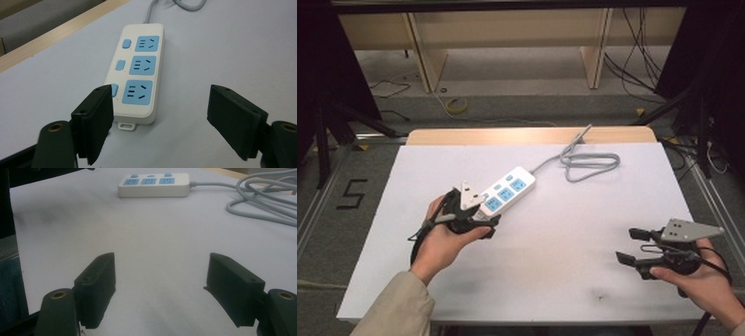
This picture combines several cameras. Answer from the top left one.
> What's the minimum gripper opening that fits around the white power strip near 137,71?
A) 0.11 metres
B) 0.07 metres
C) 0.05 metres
B
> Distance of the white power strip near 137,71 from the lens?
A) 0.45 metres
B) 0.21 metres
B
